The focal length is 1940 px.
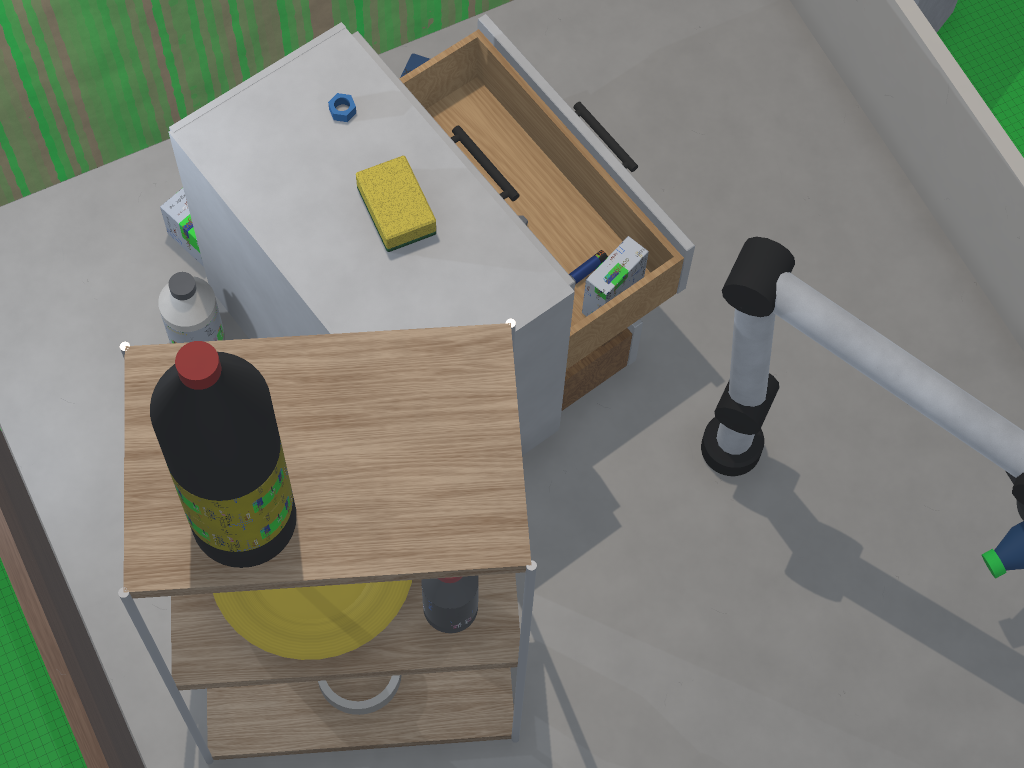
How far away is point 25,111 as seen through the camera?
2727 millimetres

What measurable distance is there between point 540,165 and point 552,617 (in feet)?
1.745

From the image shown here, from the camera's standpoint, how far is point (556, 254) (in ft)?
7.385

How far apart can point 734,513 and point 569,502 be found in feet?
0.631

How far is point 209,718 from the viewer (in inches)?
83.89

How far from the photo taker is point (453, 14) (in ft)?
9.918

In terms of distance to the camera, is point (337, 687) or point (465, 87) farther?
point (465, 87)

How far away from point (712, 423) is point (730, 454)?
0.142 ft

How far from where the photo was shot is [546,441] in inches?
90.28

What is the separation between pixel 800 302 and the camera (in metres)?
1.892

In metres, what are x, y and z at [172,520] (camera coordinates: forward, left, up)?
(1.622, 0.283, -0.114)

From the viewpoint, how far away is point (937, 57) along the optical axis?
7.401ft

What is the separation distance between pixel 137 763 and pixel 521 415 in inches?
32.02

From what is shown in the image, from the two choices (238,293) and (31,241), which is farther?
(31,241)

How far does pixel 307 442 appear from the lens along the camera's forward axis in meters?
1.654

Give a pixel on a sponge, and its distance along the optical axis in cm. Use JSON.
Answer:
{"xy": [396, 203], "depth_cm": 197.6}

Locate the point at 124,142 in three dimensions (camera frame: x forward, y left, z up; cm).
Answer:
(290.4, 57.9, 36.1)

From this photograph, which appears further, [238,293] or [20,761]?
[20,761]
